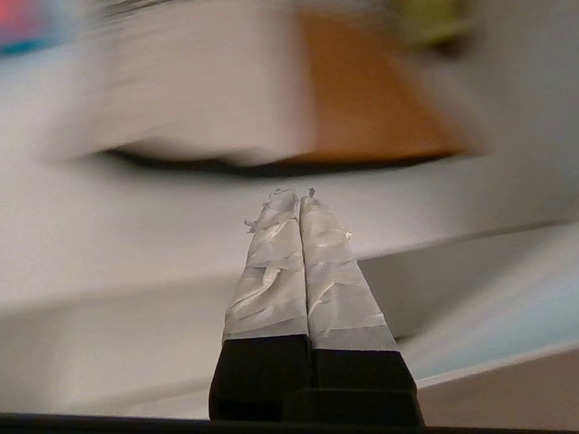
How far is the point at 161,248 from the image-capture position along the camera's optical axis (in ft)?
1.336

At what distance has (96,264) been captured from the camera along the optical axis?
38.3 cm

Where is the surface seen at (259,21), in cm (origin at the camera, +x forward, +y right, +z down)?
(52.3, -4.1, -26.1)

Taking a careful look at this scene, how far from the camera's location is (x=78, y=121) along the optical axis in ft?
1.607

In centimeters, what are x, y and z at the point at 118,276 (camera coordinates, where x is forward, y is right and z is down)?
(37.9, -17.2, 6.0)

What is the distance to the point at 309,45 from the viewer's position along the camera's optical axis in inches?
20.29

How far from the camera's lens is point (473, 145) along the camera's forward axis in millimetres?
620

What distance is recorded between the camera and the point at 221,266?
40.9 cm

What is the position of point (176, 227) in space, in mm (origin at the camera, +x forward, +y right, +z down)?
(426, -126, 11)

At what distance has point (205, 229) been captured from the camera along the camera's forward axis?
0.432 metres

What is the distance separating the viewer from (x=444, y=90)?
27.74 inches

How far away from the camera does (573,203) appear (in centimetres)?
57.4
